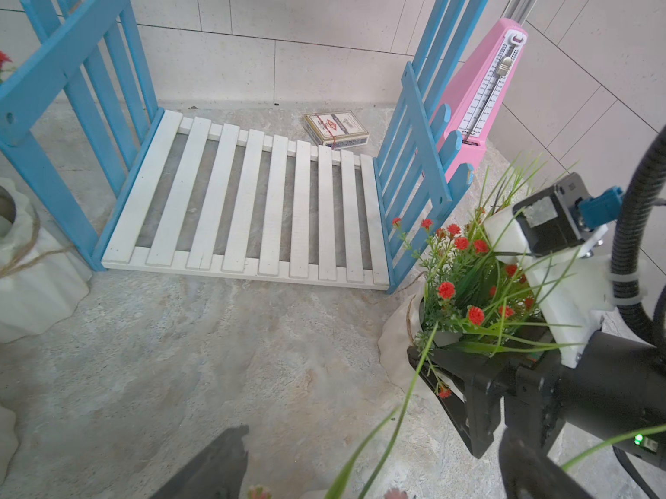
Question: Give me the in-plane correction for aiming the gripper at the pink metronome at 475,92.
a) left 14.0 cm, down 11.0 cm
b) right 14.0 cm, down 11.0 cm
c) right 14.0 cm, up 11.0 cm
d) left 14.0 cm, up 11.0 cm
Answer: c) right 14.0 cm, up 11.0 cm

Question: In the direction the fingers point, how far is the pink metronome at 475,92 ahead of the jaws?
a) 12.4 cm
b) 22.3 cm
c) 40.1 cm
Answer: c) 40.1 cm

